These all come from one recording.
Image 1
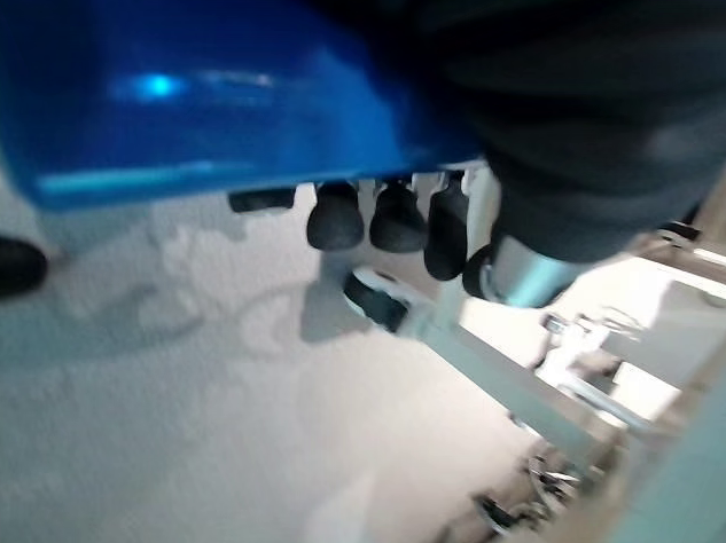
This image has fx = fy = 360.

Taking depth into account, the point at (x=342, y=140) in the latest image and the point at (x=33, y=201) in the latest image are 55 millimeters apart.
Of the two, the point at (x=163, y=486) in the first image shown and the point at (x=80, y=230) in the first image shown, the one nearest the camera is the point at (x=80, y=230) in the first image shown.
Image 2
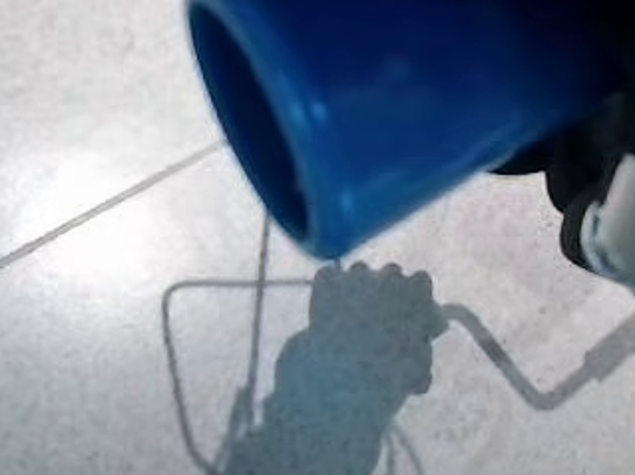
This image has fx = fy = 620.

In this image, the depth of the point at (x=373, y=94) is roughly 82 millimeters.
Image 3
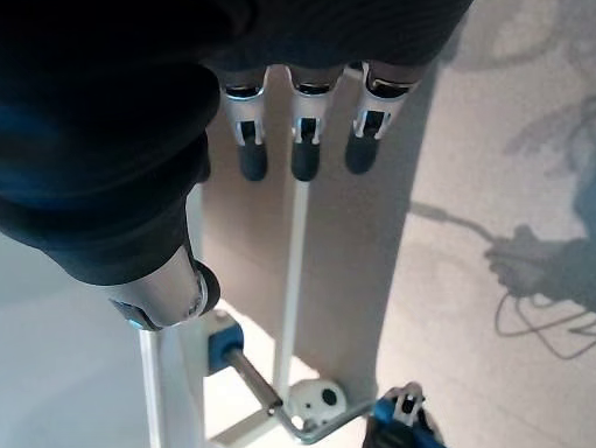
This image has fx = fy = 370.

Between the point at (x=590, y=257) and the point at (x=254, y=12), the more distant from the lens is the point at (x=590, y=257).
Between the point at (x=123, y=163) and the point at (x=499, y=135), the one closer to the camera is the point at (x=123, y=163).
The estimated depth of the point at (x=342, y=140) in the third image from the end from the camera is 75 millimeters.
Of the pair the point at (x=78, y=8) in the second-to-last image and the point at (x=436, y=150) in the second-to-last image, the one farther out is the point at (x=78, y=8) in the second-to-last image.
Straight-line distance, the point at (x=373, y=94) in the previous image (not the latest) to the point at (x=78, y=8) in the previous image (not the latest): 384 millimeters.
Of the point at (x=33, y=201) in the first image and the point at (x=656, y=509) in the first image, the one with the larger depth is the point at (x=656, y=509) in the first image.
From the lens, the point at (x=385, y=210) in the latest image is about 708 millimeters away.
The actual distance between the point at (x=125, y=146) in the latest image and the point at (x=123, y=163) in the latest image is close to 3 millimeters.
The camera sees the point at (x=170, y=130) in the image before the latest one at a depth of 409 millimeters.
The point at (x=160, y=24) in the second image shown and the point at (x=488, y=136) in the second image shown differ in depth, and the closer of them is the point at (x=488, y=136) in the second image shown.
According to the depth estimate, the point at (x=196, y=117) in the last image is 72 millimeters from the camera.
